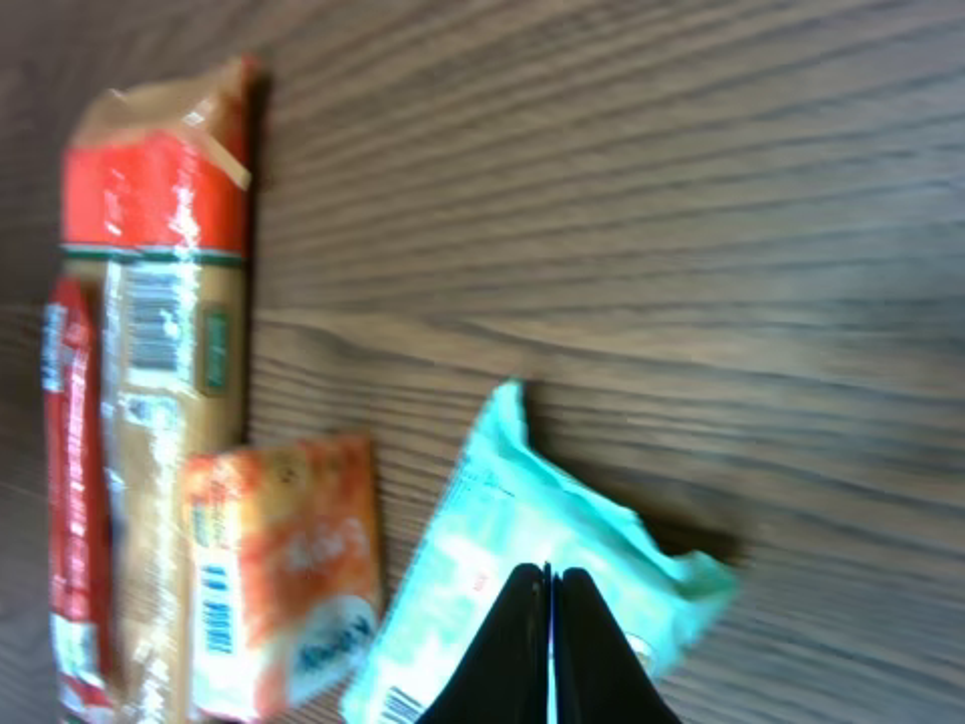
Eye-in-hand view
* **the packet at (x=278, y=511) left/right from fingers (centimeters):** 8 left
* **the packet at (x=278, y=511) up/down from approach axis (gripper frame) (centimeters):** 4 down
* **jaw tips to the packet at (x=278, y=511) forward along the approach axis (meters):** 0.08
